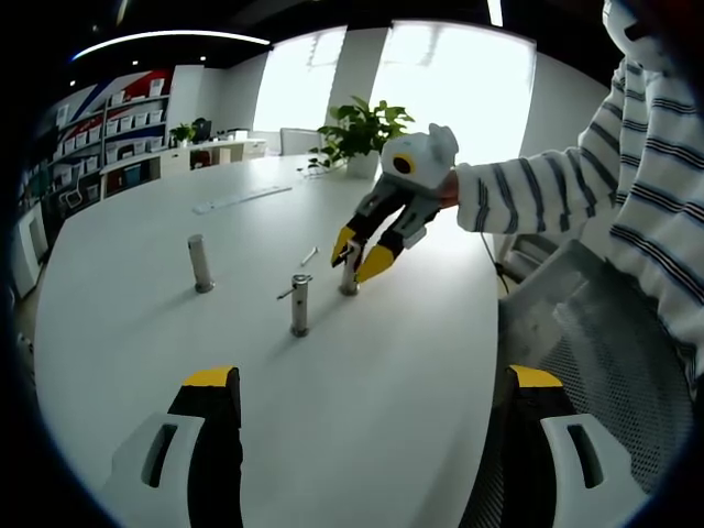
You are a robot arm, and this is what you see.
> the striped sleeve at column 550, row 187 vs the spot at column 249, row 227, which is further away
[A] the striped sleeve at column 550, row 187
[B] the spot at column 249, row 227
B
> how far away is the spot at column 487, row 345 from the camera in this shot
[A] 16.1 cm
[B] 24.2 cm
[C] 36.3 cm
B
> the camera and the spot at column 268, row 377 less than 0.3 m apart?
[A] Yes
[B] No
A
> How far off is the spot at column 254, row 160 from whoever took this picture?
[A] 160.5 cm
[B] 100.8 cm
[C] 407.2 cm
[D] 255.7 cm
B
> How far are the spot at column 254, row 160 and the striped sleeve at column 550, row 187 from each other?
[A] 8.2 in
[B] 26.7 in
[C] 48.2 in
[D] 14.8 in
C
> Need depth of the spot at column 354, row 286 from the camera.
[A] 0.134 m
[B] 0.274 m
B
